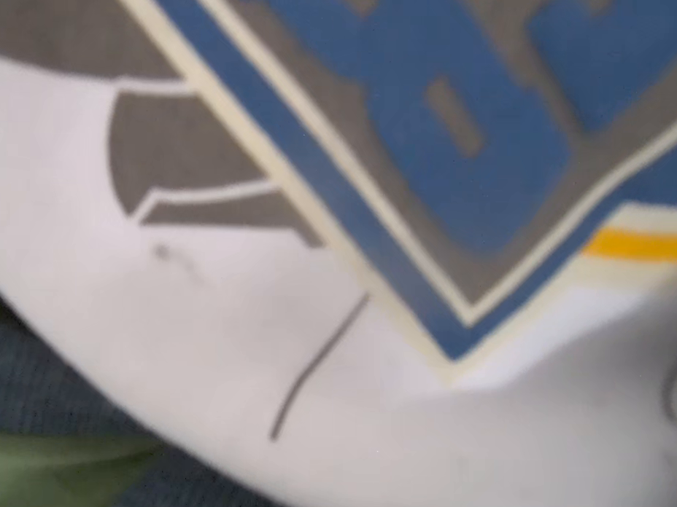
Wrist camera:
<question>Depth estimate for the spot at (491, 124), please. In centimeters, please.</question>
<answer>About 7.0 centimeters from the camera.</answer>
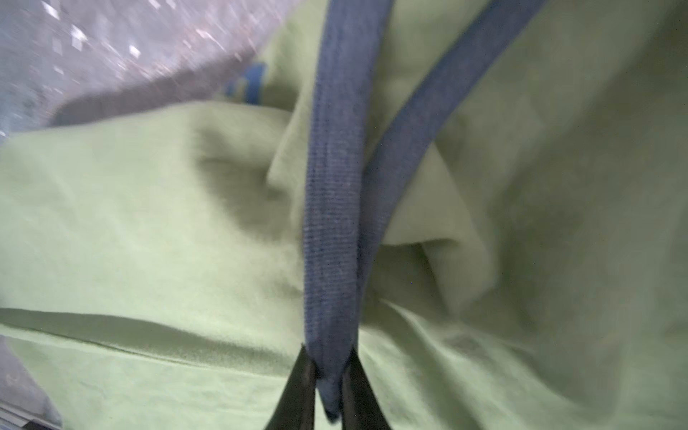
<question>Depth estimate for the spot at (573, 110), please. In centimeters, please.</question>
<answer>About 7.5 centimeters from the camera.</answer>
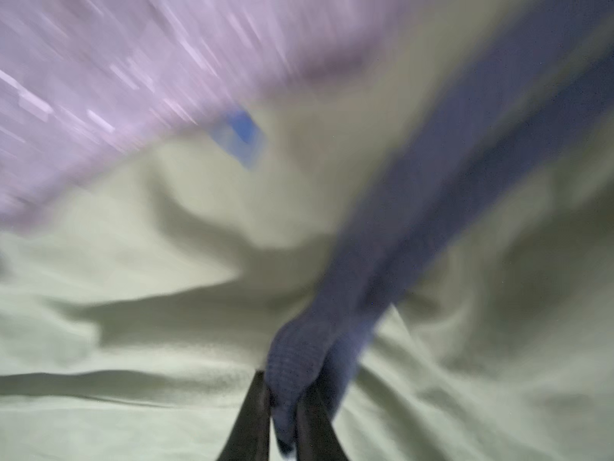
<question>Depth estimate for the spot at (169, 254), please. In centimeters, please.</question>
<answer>About 14.0 centimeters from the camera.</answer>
